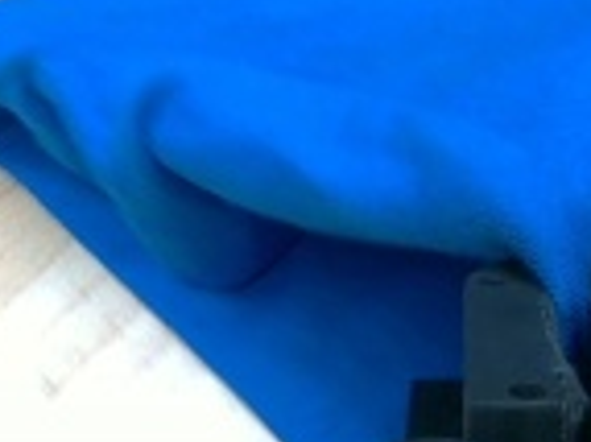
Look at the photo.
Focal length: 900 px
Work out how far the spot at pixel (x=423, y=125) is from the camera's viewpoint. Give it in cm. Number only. 13.5
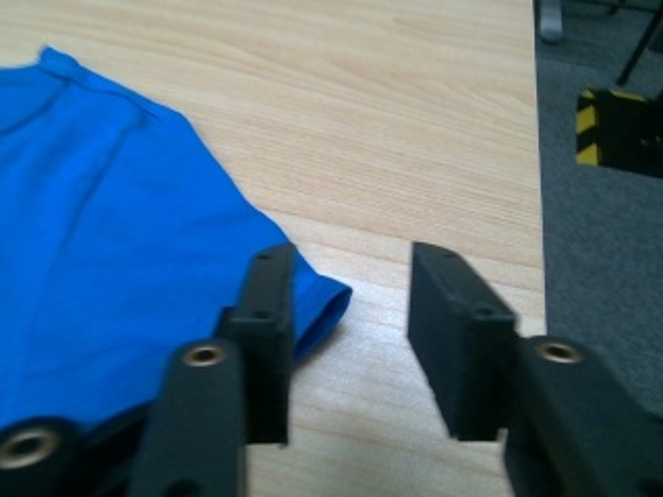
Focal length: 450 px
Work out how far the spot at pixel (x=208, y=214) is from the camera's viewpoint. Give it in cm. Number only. 16.8
